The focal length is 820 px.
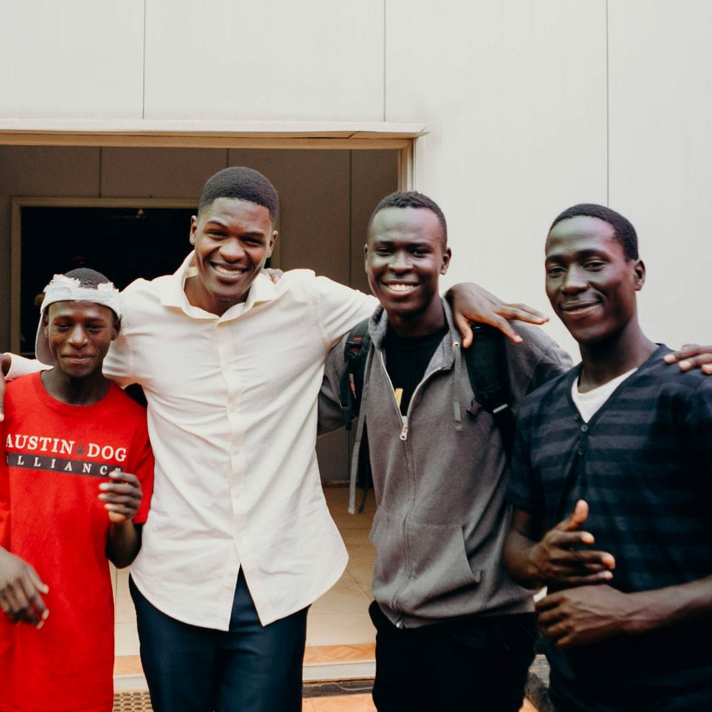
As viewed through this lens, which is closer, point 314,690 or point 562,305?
point 562,305

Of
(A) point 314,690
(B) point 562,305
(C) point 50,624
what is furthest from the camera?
(A) point 314,690

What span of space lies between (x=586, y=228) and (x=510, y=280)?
2394mm

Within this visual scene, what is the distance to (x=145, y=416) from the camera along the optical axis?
2707 mm

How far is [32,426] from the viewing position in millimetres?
2555

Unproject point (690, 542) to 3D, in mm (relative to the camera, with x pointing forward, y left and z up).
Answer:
(1795, -734, -410)

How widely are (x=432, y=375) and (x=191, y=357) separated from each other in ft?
2.52

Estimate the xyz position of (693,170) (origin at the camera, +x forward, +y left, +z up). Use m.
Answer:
(4.54, -1.87, 1.03)

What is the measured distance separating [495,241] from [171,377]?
2396 millimetres

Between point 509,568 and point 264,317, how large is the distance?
1103 millimetres

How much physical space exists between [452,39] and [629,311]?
2.85 meters

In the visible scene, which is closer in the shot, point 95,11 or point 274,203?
point 274,203

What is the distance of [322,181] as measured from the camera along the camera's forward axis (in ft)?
30.4

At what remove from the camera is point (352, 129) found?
4.27 m

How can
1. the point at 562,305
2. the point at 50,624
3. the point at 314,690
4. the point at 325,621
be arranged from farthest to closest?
the point at 325,621 → the point at 314,690 → the point at 50,624 → the point at 562,305

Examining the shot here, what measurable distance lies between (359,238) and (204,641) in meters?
7.17

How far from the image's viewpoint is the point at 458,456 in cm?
239

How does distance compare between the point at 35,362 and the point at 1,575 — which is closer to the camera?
the point at 1,575

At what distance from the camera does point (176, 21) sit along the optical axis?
426 centimetres

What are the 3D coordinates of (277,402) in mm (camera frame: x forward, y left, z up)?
(2607, 251, -149)

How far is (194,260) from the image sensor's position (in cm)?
273

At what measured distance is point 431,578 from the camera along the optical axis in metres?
2.36

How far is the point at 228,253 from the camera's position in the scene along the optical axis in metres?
2.50
